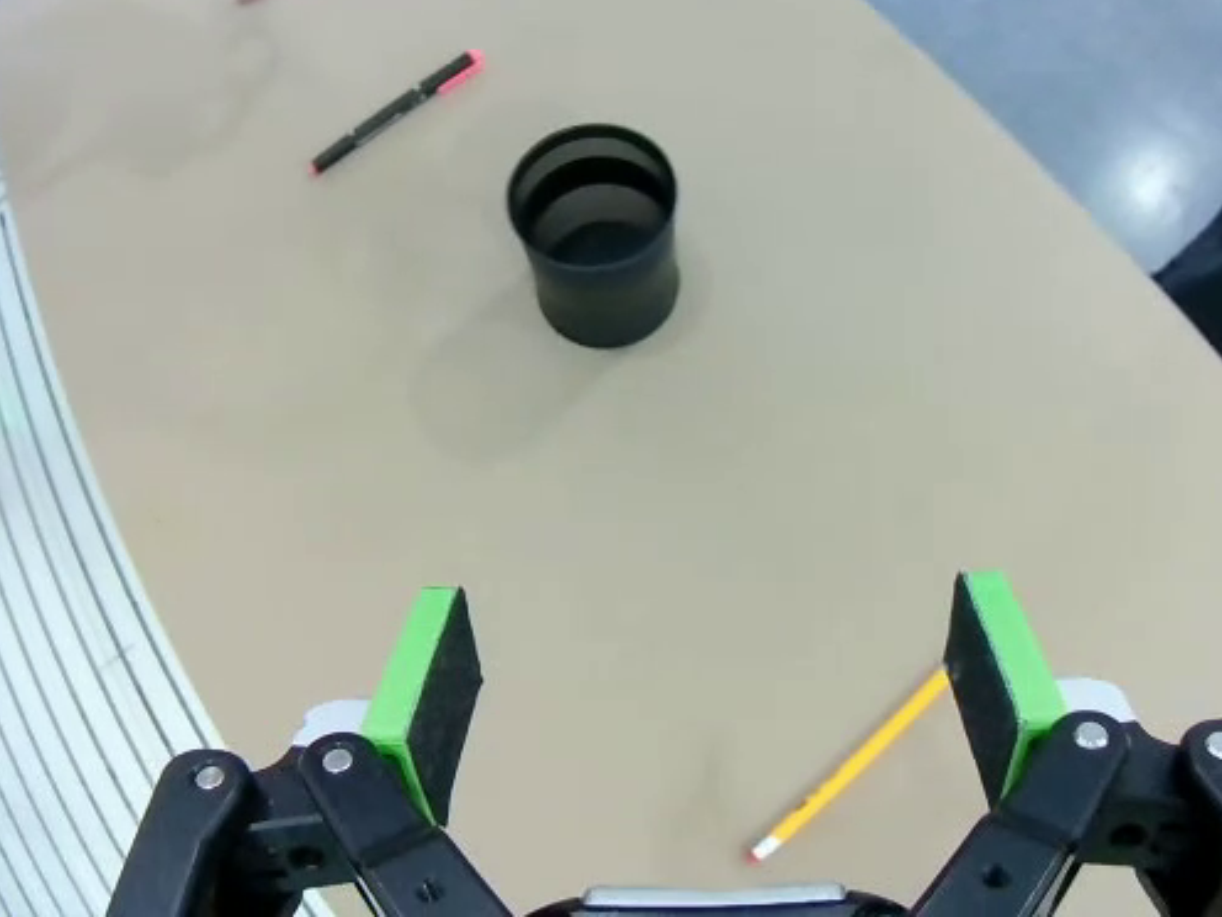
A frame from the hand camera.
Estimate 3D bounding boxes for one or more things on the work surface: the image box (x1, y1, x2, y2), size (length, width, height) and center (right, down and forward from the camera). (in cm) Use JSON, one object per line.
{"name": "black cup", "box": [508, 123, 680, 348], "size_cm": [9.0, 8.2, 9.6], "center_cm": [-0.4, -11.1, 45.9]}

